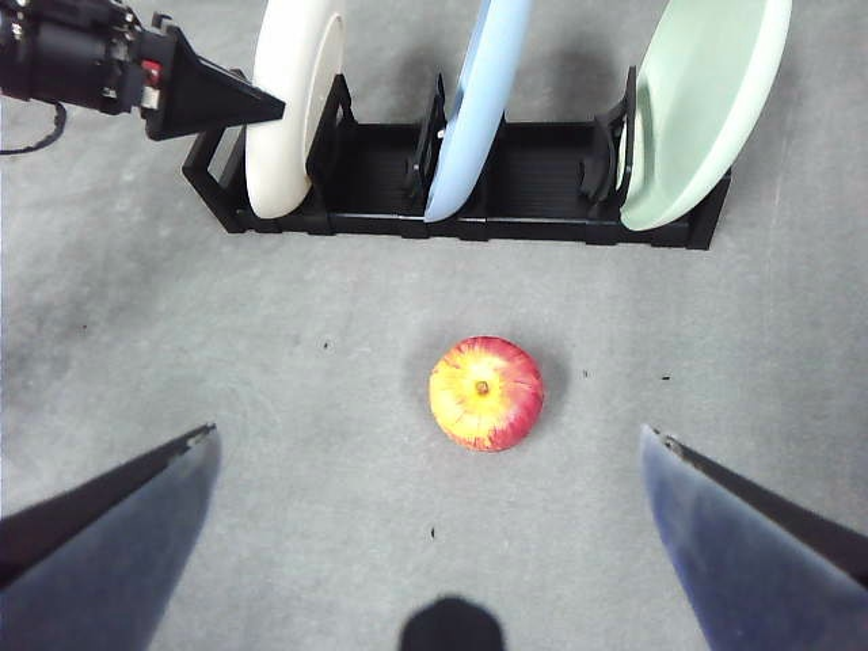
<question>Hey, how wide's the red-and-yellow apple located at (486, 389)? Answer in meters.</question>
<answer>Close to 0.068 meters.</answer>
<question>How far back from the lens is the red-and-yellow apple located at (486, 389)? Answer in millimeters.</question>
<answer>Around 369 millimeters.</answer>
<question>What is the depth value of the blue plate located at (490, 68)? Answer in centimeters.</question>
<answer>The camera is 34.8 centimeters from the blue plate located at (490, 68).</answer>
